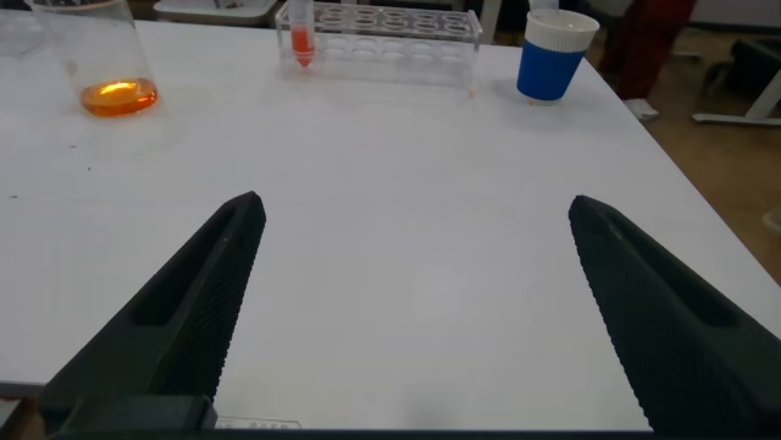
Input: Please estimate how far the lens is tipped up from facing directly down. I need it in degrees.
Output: 46
